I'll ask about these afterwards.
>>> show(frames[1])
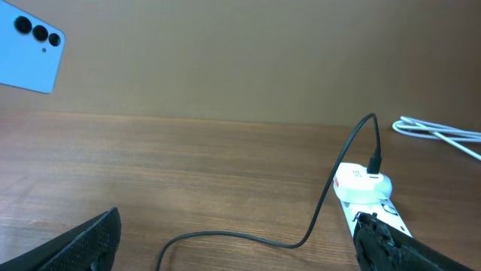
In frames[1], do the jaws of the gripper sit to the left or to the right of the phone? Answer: Right
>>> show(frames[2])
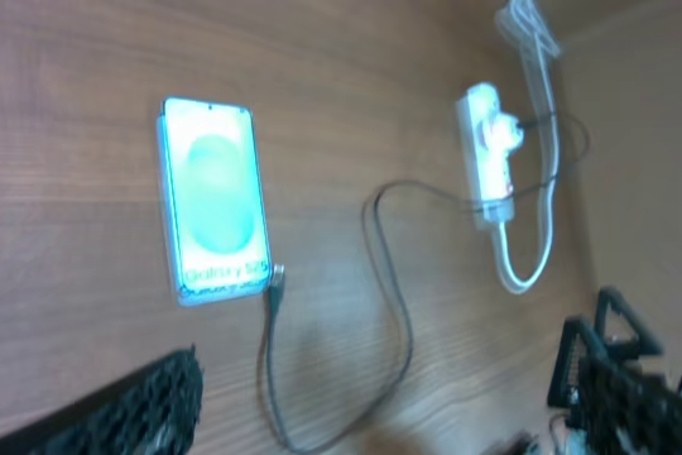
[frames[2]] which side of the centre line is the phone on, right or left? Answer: Left
